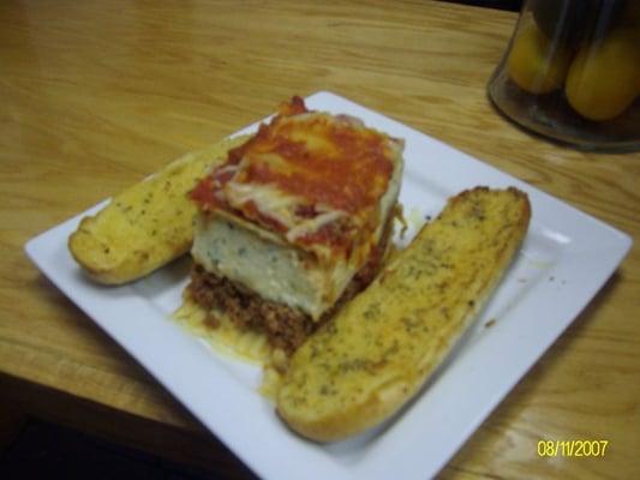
Q: Let's figure out how wide the lasagna slice seen at (294, 222) is.
A: About 9 cm
Q: Need depth of the toasted bread crust seen at (405, 319) from the camera.
A: About 48 cm
Q: What's the distance to the lasagna slice seen at (294, 222) from the camera position?
A: About 48 cm
